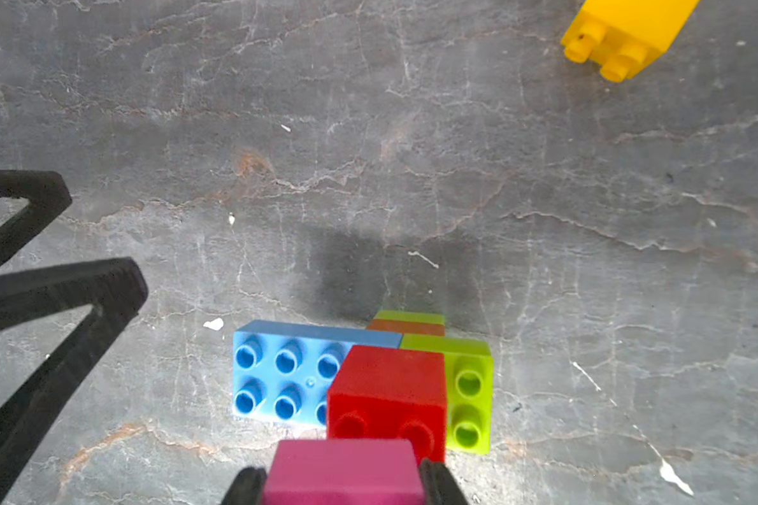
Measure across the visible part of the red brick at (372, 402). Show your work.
True size ≈ 3.2 cm
Edges: (327, 398), (447, 409)
Apparent size = √((447 − 327)² + (409 − 398)²) = 121 px
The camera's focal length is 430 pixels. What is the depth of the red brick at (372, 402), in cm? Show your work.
Depth = focal length × true size / apparent size = 430 × 3.2 / 121 = 11.4 cm
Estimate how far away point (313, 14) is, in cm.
20.9
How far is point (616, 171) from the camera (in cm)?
18.1
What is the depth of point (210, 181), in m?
0.228
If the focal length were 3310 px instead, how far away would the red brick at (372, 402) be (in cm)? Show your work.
Depth = focal length × true size / apparent size = 3310 × 3.2 / 121 = 87.5 cm
